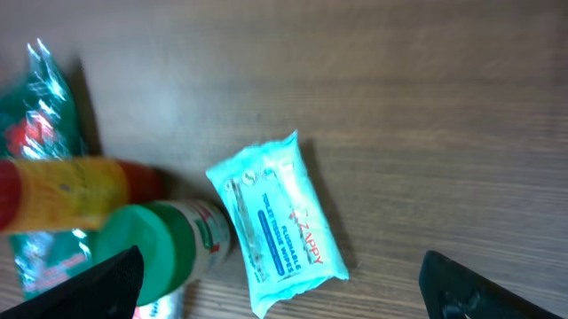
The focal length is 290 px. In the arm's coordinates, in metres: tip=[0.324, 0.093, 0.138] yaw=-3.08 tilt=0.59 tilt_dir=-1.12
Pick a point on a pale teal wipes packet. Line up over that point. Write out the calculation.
Pale teal wipes packet: pixel (261, 182)
Spot straight below the gripper: (323, 223)
Gap right in the picture: about -0.046 m
Gap up in the picture: about 0.031 m
Picture right, in the arm's axes = (cos(yaw), sin(yaw)) = (cos(-3.08), sin(-3.08)) = (-0.998, -0.062)
Picture up, in the arm's axes = (-sin(yaw), cos(yaw)) = (0.062, -0.998)
Move = gap right * picture right + gap up * picture up = -0.046 * (-0.998, -0.062) + 0.031 * (0.062, -0.998) = (0.048, -0.028) m
Target = tip + move = (0.324, 0.093) + (0.048, -0.028) = (0.372, 0.065) m
Length of the move = sqrt(0.048^2 + (-0.028)^2) = 0.056 m
Lined up before the move (within 0.02 m)? 0.056 >= 0.02, so no
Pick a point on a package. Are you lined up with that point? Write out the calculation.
Package: pixel (38, 112)
Spot straight below the gripper: (323, 223)
Gap right in the picture: about -0.305 m
Gap up in the picture: about 0.107 m
Picture right, in the arm's axes = (cos(yaw), sin(yaw)) = (cos(-3.08), sin(-3.08)) = (-0.998, -0.062)
Picture up, in the arm's axes = (-sin(yaw), cos(yaw)) = (0.062, -0.998)
Move = gap right * picture right + gap up * picture up = -0.305 * (-0.998, -0.062) + 0.107 * (0.062, -0.998) = (0.311, -0.088) m
Target = tip + move = (0.324, 0.093) + (0.311, -0.088) = (0.635, 0.005) m
Length of the move = sqrt(0.311^2 + (-0.088)^2) = 0.323 m
Lined up (within 0.02 m)? 0.323 >= 0.02, so no
